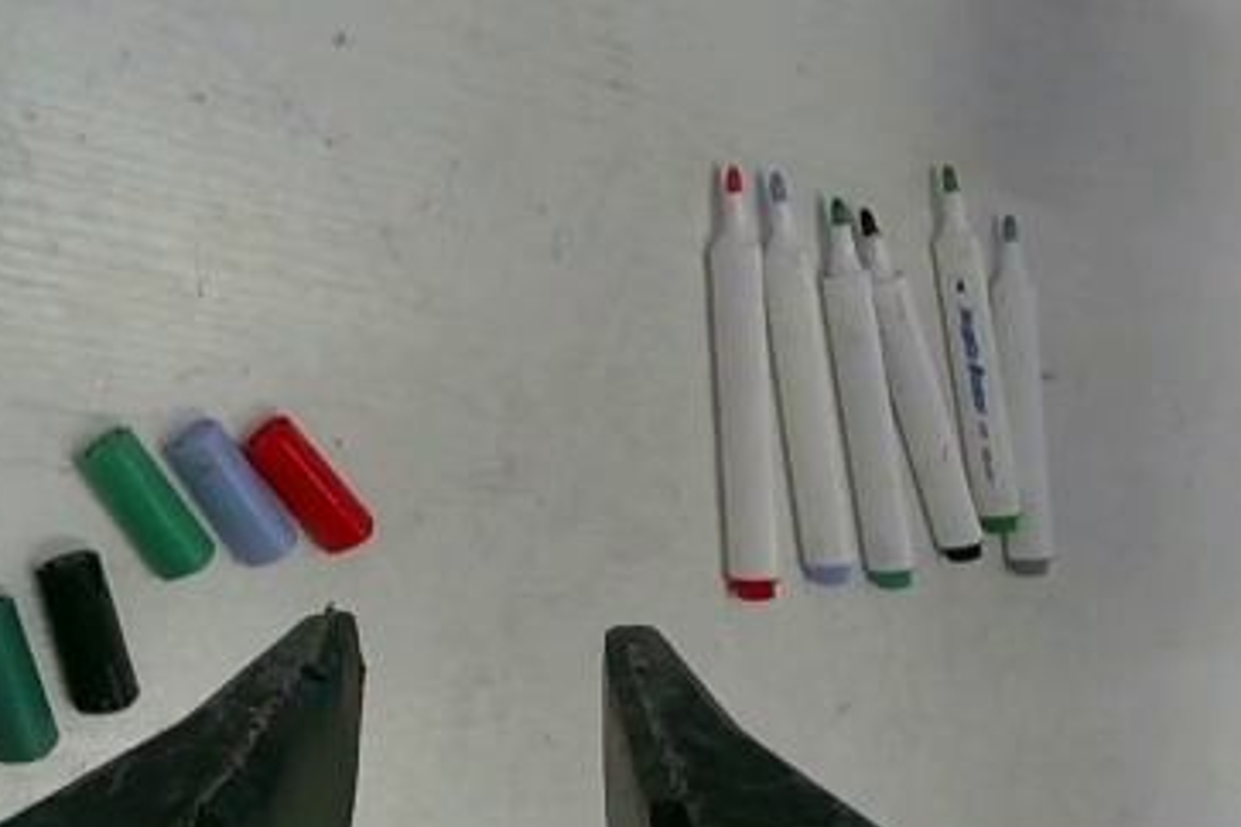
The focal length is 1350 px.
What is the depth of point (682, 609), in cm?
35.1
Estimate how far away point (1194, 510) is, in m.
0.487
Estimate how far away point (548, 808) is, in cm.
33.3
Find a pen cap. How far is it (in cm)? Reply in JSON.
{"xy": [282, 452], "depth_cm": 27.4}
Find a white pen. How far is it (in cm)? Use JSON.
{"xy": [911, 370], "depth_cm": 37.7}
